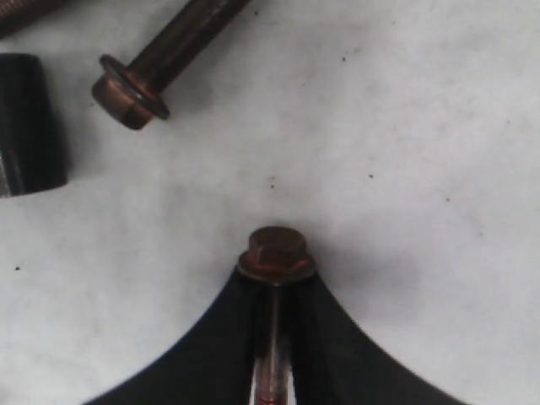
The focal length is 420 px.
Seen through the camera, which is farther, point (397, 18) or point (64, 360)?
point (64, 360)

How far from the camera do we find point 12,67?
0.318 ft

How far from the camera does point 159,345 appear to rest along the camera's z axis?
125 millimetres

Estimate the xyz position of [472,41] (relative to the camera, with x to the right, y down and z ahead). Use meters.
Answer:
(0.050, -0.036, 0.105)

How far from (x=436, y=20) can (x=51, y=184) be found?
0.341 feet

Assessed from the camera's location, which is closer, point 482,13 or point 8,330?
point 482,13

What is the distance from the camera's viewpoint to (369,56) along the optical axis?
0.349 ft

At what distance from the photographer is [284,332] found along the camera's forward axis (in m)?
0.104

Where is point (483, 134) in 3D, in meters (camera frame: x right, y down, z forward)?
(0.056, -0.013, 0.110)

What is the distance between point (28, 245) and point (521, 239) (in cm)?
13.8

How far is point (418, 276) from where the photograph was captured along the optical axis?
11.8 cm

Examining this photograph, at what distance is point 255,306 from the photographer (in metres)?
0.097

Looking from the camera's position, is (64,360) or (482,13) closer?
(482,13)

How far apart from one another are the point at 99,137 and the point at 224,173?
0.114ft

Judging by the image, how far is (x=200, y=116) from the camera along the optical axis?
11.0cm

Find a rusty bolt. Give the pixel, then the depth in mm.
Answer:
[276,251], 105 mm

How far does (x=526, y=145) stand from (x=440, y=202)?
2.6 cm

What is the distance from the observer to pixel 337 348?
7.5cm
